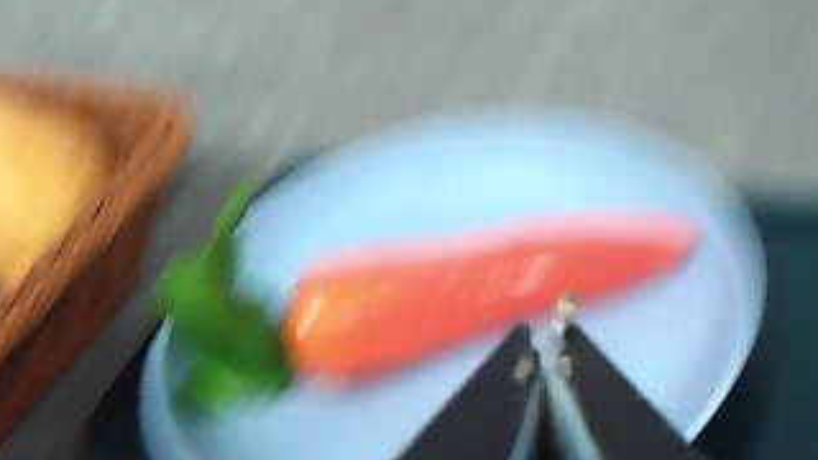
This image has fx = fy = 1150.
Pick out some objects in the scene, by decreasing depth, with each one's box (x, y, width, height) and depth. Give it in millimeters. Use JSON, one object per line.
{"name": "red carrot", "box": [281, 215, 414, 166], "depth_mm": 369}
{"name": "green chili pepper", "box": [156, 187, 135, 224], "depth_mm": 364}

